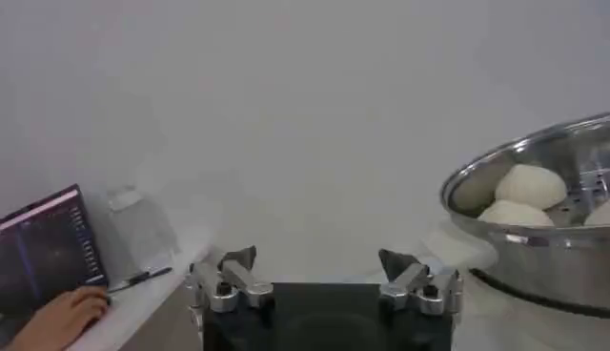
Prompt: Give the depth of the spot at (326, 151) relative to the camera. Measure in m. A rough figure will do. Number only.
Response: 0.68

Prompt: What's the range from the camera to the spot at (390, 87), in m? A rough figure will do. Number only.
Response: 0.63

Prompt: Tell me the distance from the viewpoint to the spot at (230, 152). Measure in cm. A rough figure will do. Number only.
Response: 71

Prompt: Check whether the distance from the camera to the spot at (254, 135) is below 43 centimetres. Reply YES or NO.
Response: NO

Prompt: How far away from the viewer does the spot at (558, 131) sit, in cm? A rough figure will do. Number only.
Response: 42

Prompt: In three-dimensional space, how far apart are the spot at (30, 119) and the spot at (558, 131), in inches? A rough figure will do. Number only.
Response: 43

